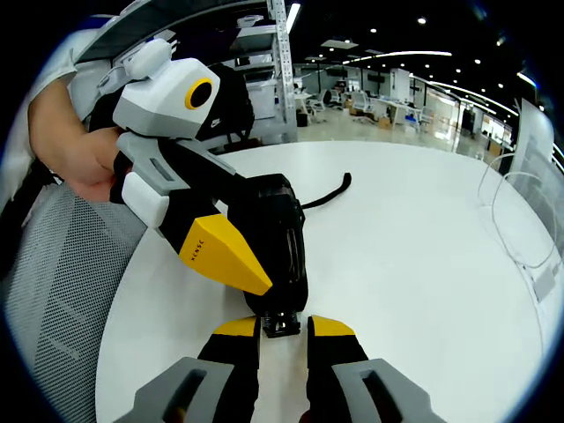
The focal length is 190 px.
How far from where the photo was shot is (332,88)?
408.7 centimetres

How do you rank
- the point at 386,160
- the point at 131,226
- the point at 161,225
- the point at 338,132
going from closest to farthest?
the point at 161,225, the point at 131,226, the point at 386,160, the point at 338,132

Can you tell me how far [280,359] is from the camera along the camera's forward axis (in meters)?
0.110

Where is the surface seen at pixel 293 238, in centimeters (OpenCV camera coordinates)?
(0.5, 0.9, 11.3)

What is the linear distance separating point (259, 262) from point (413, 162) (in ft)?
1.389

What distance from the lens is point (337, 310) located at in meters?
0.135

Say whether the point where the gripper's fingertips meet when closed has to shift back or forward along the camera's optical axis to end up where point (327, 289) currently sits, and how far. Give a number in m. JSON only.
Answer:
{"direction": "forward", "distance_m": 0.026}

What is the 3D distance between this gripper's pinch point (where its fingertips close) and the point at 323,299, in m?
0.035

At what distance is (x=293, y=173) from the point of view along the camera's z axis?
0.316 m

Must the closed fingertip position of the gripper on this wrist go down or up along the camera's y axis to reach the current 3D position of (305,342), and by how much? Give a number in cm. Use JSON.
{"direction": "down", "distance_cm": 2.7}

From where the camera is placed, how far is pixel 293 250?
0.113 metres

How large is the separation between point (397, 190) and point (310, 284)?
211mm

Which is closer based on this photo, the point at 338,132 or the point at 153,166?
the point at 153,166

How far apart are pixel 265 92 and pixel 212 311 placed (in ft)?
3.705

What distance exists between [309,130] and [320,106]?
1.616 m

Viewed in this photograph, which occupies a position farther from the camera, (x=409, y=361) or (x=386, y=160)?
(x=386, y=160)

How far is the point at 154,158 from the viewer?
0.087 meters

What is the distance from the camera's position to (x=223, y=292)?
0.158 metres

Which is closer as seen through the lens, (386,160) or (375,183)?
(375,183)

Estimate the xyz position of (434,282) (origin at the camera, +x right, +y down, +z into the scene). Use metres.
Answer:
(0.150, 0.058, 0.135)

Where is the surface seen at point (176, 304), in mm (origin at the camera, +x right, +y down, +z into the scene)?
(-104, 77, 146)

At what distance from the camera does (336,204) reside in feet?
0.782

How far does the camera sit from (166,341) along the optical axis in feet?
0.382

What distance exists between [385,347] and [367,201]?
0.186 metres

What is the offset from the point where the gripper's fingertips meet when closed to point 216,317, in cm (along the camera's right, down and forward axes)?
(-6.2, 1.8, 1.3)

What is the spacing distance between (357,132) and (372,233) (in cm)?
361.7

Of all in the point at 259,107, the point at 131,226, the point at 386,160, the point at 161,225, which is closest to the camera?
the point at 161,225
